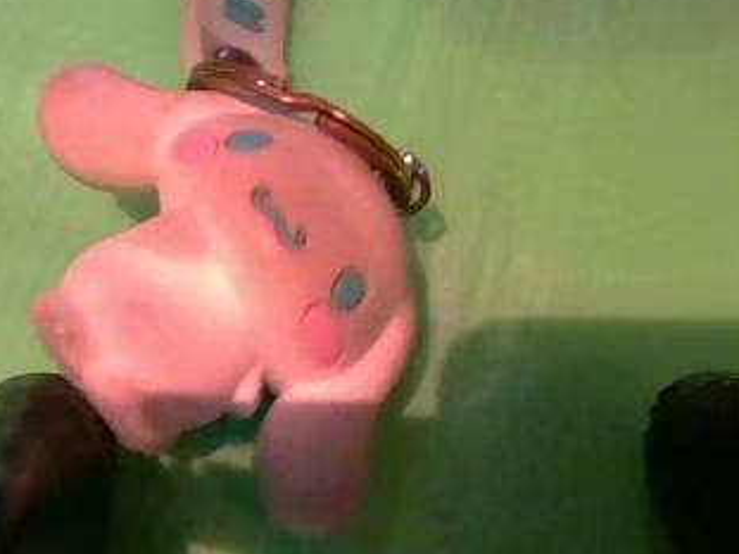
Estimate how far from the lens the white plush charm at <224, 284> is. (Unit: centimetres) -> approx. 9.4 cm
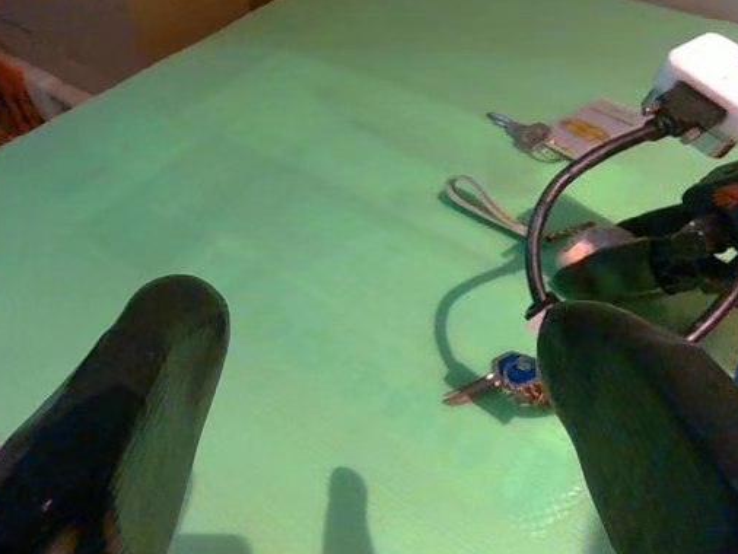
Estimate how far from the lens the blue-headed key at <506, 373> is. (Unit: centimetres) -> approx. 26.9 cm
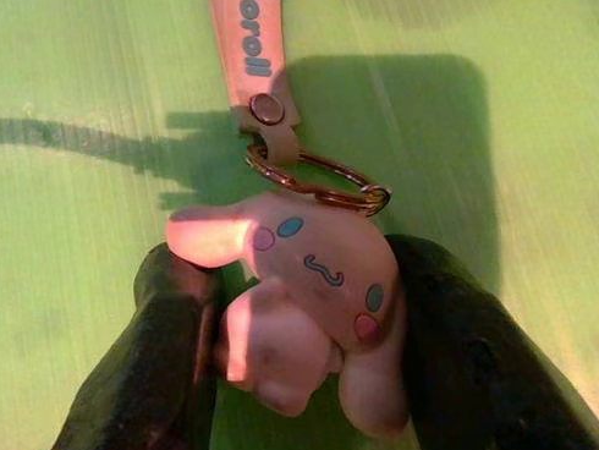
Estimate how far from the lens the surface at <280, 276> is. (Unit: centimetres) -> approx. 8.2 cm
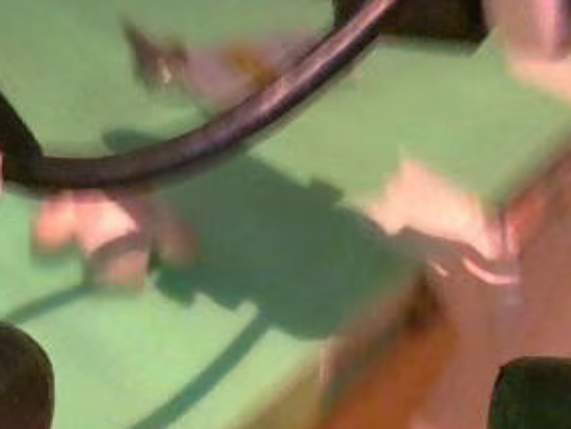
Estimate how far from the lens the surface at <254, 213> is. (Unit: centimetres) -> approx. 27.7 cm
